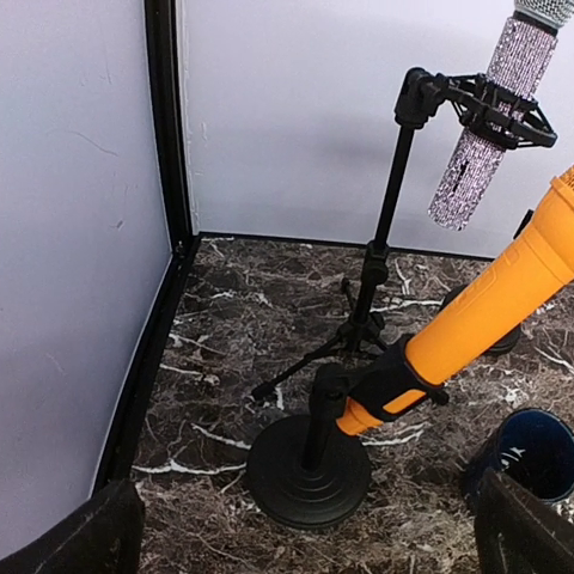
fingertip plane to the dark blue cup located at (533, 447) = 174 mm
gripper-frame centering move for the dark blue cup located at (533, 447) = Right by 216 mm / down by 180 mm
